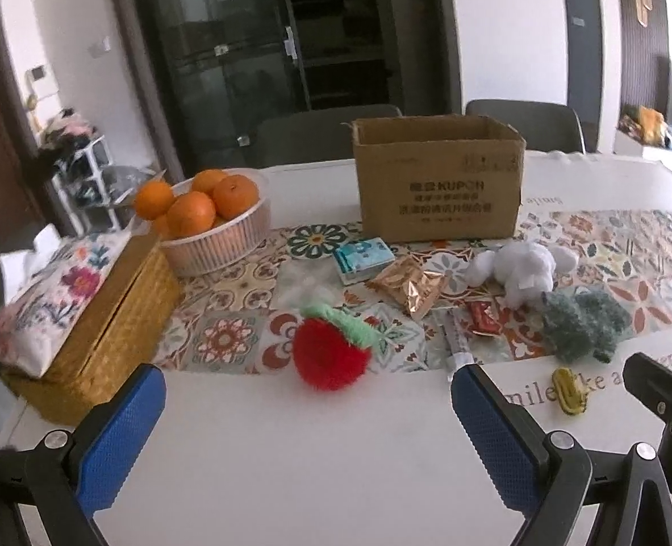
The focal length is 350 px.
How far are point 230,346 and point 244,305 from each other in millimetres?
70

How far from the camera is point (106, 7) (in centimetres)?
108.2

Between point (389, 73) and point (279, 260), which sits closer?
point (279, 260)

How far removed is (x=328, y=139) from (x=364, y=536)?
791 mm

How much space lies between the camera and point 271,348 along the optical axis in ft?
1.262

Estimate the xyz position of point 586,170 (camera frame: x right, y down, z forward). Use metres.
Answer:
(0.609, -0.240, 0.656)

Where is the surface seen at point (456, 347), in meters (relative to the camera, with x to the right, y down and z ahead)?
(0.122, 0.075, 0.334)

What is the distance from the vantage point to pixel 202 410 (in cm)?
32.5

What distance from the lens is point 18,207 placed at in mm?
1289

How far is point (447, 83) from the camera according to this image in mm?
1426

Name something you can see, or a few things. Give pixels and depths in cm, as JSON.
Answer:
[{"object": "white table", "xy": [289, 478], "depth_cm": 26.5}, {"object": "open cardboard box", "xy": [437, 183], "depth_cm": 43.9}, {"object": "wicker tissue box", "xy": [96, 330], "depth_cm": 29.9}, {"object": "fuzzy green plush", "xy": [581, 325], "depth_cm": 30.5}, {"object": "white plush toy", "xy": [521, 271], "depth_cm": 35.9}, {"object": "teal pack", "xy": [363, 259], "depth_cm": 44.7}]

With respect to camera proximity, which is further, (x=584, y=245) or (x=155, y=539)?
(x=584, y=245)

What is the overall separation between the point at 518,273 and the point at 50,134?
2087mm

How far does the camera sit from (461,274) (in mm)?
441

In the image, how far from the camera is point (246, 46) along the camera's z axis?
138.5 cm

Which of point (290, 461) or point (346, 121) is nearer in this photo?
point (290, 461)

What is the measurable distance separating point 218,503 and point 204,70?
1.810 meters

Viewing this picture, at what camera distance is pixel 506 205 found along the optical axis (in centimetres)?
44.8
